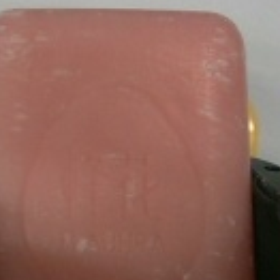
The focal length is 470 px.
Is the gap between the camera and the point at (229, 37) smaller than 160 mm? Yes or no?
yes
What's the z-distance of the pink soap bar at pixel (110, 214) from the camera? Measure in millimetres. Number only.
71
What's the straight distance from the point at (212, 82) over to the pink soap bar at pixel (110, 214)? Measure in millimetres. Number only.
27
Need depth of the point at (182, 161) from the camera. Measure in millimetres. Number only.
74
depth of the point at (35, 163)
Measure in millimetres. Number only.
71
